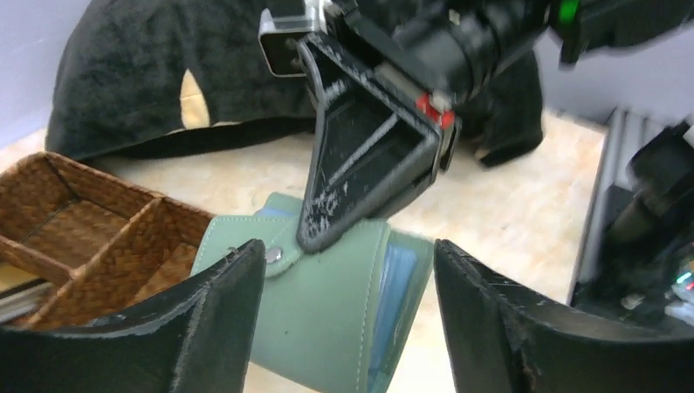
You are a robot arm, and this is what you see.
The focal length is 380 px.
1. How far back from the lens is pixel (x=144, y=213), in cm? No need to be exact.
About 34 cm.
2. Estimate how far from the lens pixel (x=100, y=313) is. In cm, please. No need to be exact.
33 cm from the camera.
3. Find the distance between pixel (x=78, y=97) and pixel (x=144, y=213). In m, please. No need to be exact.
I get 0.17 m.
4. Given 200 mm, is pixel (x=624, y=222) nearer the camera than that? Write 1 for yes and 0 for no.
0
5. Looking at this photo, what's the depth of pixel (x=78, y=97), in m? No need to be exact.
The depth is 0.41 m.
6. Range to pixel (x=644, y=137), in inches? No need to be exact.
Maybe 23 in.
